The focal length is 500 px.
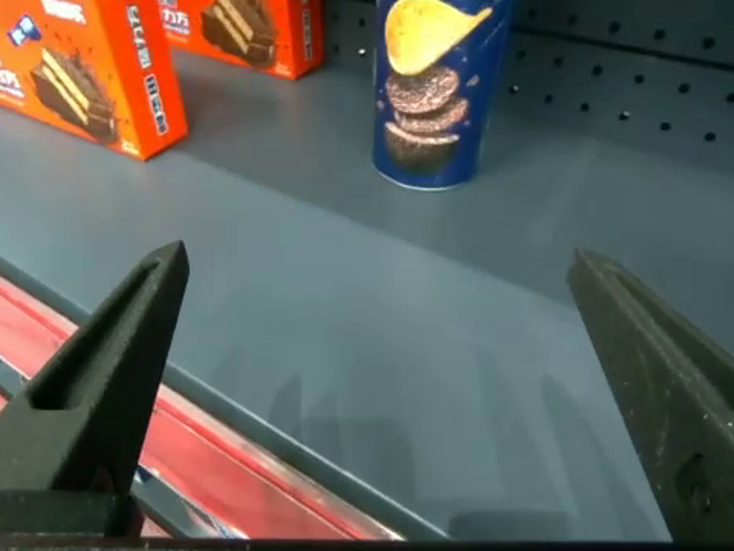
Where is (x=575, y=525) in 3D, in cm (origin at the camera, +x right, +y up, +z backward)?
(6.7, -8.0, -16.3)

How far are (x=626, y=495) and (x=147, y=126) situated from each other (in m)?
0.288

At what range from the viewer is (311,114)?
0.332 m

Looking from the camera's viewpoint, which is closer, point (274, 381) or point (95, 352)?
point (95, 352)

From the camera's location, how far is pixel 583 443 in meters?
0.181

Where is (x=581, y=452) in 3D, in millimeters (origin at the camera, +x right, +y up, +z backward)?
(76, -62, -179)

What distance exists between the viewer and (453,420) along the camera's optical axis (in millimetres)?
184

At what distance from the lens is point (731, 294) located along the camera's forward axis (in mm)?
235

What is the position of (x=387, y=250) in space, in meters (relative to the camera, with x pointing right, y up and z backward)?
(0.010, 0.012, -0.244)

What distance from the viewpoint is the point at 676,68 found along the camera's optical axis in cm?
28.4

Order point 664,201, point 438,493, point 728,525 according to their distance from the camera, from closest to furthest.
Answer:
point 728,525
point 438,493
point 664,201

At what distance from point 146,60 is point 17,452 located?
254 millimetres

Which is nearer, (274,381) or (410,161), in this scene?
(274,381)

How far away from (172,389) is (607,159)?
277 mm

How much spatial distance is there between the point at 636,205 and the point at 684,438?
226mm

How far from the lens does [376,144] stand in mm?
280

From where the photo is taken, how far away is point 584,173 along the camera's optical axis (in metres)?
0.298

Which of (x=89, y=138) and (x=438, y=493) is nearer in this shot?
(x=438, y=493)

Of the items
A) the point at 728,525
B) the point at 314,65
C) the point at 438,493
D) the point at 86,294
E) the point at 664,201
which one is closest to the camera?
the point at 728,525

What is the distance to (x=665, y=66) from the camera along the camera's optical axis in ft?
0.938

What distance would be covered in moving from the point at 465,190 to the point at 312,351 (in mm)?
134

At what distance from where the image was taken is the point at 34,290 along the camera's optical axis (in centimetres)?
23.0

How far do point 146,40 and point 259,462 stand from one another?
0.734 ft
